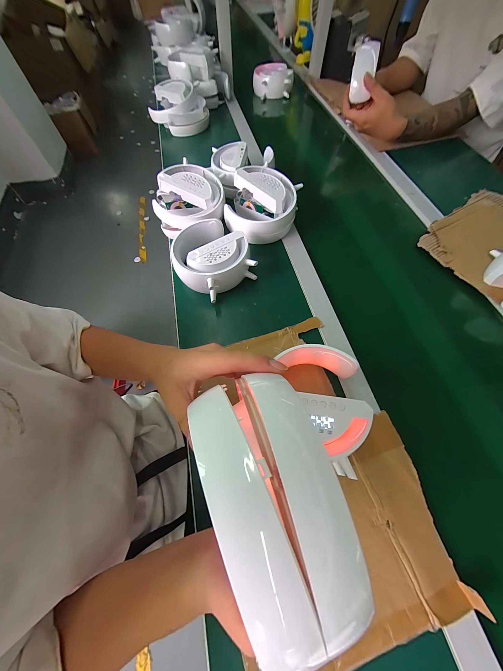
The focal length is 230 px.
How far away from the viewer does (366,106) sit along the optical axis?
2.056ft

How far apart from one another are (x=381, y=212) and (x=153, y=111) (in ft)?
2.388

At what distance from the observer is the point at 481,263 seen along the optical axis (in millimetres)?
482

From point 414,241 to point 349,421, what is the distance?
1.537 ft

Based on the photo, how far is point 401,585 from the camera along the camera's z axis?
0.258 meters

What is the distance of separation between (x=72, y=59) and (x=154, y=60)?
1404mm

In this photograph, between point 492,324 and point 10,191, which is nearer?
point 492,324

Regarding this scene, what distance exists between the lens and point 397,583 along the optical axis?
0.846 feet

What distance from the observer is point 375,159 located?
0.693 meters

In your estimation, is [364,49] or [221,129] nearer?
[364,49]

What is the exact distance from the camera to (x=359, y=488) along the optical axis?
0.300 metres

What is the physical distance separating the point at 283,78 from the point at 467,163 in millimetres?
682

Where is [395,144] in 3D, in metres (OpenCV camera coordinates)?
(0.407, -0.539, 0.674)

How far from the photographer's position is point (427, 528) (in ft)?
0.933

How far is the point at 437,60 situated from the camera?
2.556ft

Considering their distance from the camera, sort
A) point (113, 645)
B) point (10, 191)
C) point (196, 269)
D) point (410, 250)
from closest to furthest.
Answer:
point (113, 645) → point (196, 269) → point (410, 250) → point (10, 191)

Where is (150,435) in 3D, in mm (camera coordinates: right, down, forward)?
(-200, 198, 447)

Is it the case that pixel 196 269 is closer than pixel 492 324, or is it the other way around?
pixel 196 269

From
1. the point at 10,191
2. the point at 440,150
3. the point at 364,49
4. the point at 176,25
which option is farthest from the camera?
the point at 10,191

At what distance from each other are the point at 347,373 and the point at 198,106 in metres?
0.892

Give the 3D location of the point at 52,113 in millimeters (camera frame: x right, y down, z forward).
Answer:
(-1419, -1574, 1640)

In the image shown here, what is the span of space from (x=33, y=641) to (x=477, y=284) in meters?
0.773

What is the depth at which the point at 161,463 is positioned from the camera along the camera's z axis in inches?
16.47
